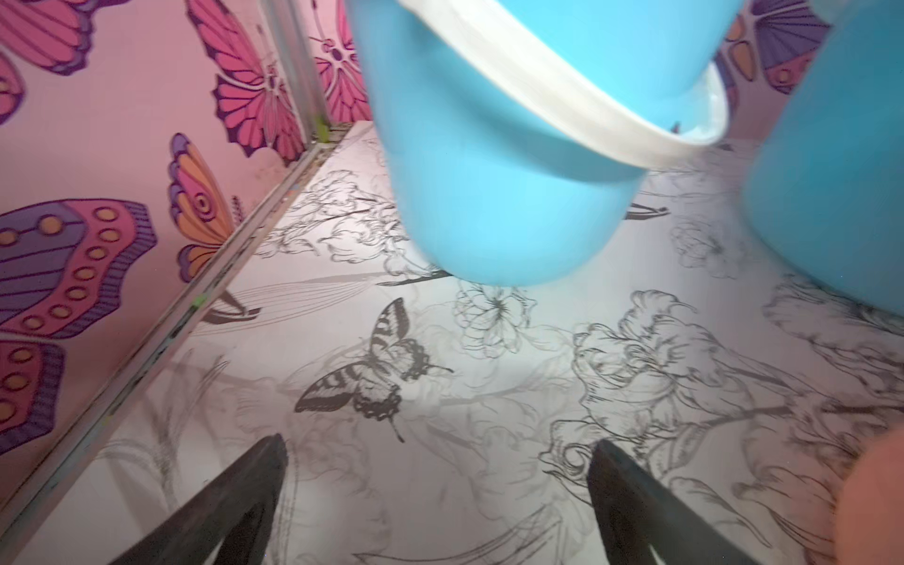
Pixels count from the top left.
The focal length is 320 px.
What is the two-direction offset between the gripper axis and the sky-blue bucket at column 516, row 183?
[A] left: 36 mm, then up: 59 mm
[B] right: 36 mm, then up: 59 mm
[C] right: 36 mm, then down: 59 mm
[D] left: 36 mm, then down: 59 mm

B

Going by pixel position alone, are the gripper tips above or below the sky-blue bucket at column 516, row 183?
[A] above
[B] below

B

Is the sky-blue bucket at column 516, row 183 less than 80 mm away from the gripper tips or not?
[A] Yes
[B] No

B

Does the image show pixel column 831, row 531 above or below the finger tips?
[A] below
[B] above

A

